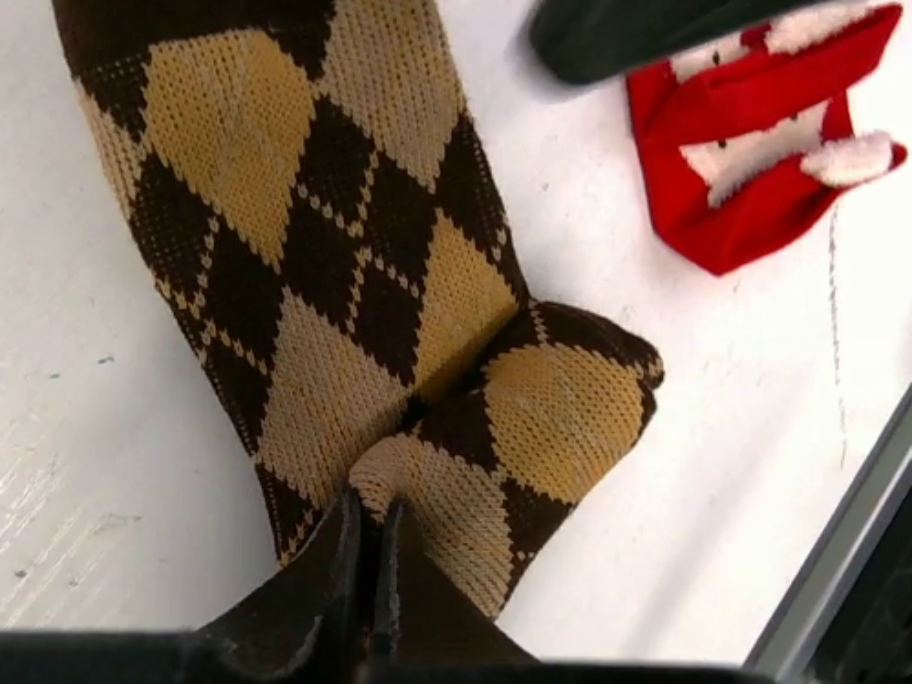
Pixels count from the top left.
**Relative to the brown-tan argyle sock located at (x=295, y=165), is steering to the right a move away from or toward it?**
away from

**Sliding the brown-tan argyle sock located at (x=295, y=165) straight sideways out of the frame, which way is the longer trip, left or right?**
right

